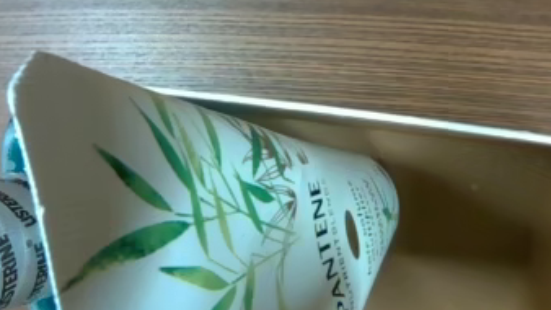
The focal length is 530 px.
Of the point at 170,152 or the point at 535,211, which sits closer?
the point at 170,152

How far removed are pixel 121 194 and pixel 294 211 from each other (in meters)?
0.052

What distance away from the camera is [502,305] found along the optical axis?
0.245 meters

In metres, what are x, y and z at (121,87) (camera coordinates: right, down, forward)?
(-0.021, -0.009, 0.076)

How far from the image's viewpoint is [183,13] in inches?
11.36

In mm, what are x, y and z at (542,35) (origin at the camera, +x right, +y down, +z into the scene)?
(127, -57, 238)

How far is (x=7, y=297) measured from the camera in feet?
0.395

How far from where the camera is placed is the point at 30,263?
0.401 ft

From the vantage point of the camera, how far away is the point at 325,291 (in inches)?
4.71

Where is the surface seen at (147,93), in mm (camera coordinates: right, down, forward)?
(-19, -9, 83)

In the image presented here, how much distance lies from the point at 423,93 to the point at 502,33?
4.8cm

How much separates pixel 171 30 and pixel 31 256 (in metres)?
0.190

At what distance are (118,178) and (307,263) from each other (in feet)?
0.183

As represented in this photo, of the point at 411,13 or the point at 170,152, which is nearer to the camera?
the point at 170,152

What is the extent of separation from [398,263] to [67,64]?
22.0 cm

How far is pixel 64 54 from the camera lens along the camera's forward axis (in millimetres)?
309

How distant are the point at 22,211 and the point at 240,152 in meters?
0.055

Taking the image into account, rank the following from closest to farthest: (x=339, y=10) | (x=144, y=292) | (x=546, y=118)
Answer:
(x=144, y=292), (x=546, y=118), (x=339, y=10)

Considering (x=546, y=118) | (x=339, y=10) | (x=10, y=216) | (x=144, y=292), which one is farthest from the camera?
(x=339, y=10)

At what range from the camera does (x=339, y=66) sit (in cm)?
26.6

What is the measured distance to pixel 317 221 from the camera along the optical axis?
12.4cm

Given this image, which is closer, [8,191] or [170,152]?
[170,152]

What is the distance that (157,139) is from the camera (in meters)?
0.078
